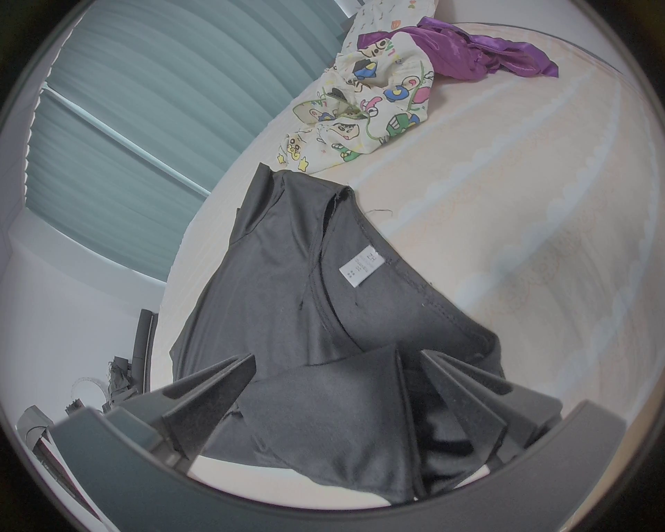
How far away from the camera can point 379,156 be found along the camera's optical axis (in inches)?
7.17

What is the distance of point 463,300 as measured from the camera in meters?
0.092

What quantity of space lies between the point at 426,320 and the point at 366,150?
0.196 metres

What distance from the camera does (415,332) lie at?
3.92 inches

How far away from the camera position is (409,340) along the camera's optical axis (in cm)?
9.9

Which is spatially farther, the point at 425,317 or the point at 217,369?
the point at 425,317

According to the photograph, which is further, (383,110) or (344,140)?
(344,140)

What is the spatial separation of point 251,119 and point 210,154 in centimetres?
43.8

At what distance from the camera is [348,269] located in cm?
14.2

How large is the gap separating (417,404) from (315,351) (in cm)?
8.4

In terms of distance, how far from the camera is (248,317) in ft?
0.672

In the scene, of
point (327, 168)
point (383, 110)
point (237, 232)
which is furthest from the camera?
point (237, 232)

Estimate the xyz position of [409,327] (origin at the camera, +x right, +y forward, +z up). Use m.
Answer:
(0.048, 0.103, -0.038)

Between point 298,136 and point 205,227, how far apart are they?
1.978ft

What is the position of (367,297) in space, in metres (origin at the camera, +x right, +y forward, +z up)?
(0.026, 0.128, -0.022)

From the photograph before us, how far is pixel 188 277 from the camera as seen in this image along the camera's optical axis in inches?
20.31

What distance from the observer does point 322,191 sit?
199 millimetres

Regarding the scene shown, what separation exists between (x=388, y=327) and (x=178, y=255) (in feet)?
4.395

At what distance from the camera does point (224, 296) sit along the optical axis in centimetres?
26.7

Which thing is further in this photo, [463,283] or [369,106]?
[369,106]

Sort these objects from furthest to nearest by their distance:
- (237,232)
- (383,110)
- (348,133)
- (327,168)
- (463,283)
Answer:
(237,232)
(327,168)
(348,133)
(383,110)
(463,283)

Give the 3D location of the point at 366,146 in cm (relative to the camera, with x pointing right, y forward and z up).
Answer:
(4.1, 18.6, 14.2)

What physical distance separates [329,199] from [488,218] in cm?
14.4
